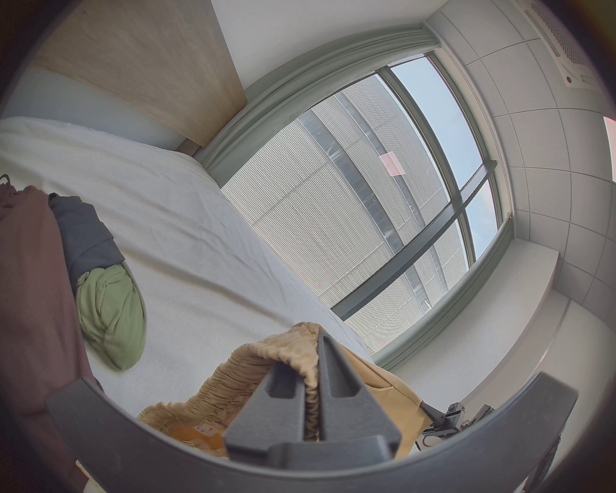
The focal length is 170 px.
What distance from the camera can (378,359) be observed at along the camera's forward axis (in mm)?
1425

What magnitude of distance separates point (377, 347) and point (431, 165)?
191.3 cm

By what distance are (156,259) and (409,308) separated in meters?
1.932

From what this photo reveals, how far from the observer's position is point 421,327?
4.595 feet

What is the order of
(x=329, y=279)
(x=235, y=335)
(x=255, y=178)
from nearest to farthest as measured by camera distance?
(x=235, y=335), (x=255, y=178), (x=329, y=279)

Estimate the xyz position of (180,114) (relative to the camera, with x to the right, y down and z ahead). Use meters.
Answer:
(-0.542, -0.568, 0.479)

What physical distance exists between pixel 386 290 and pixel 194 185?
5.162 feet

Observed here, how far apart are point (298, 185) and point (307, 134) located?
1.217 feet

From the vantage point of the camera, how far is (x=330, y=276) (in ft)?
4.481

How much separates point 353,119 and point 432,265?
1.503 meters

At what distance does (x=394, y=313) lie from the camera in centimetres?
148.4

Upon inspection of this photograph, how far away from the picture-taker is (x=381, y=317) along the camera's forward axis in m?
1.465

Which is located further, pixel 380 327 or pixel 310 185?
pixel 380 327

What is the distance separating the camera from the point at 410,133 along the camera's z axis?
44.10 inches

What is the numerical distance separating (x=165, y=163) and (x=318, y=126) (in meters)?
0.994

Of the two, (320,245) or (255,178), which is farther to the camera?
(320,245)

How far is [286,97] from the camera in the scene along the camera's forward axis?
775mm

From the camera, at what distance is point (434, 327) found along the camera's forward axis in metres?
1.431

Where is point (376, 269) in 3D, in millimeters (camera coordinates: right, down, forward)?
(615, 196, 1413)

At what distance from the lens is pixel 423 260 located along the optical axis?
1374 mm

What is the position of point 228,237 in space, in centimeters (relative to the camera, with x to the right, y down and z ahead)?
(-31.1, -3.8, 61.8)

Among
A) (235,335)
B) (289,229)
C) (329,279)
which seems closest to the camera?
(235,335)
